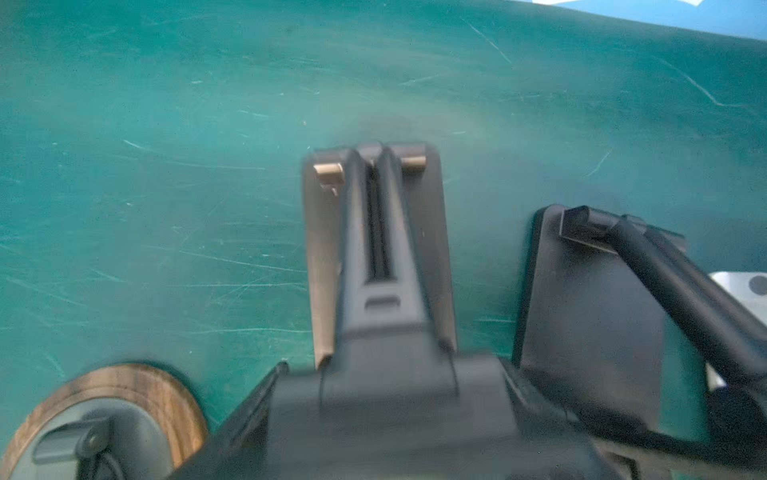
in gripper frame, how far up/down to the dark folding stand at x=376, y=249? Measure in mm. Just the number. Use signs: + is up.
39
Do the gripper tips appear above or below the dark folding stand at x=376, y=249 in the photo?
below
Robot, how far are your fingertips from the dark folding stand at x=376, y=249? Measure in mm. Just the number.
45
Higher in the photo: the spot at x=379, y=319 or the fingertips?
the spot at x=379, y=319
